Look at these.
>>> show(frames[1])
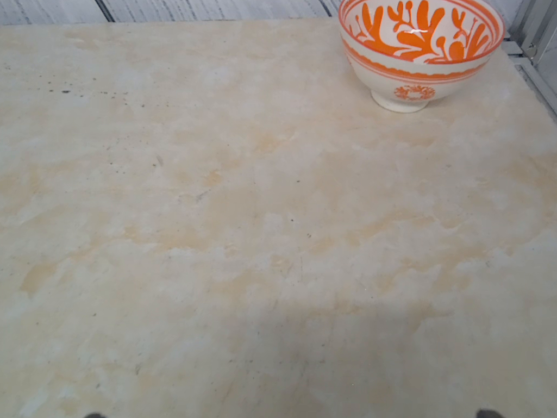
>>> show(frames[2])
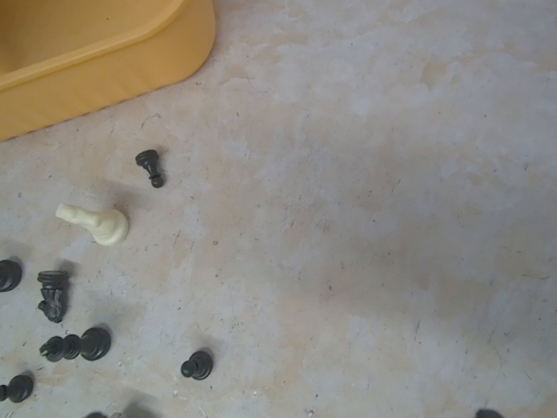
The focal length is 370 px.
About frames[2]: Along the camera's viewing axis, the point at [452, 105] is 0.236 m out.
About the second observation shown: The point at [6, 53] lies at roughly 0.308 m from the camera.
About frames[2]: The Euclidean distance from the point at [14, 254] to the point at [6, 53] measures 0.158 m.
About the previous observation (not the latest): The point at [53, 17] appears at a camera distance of 0.386 m.
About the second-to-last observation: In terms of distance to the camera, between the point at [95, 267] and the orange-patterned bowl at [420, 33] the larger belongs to the orange-patterned bowl at [420, 33].
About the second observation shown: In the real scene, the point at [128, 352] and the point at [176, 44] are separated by 0.187 m, point to point.
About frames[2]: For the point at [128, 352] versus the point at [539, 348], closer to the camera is the point at [539, 348].
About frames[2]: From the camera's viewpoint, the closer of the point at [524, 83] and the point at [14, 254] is the point at [524, 83].
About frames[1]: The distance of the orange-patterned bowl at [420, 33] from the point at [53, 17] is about 0.364 m.
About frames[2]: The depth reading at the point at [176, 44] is 0.236 m.
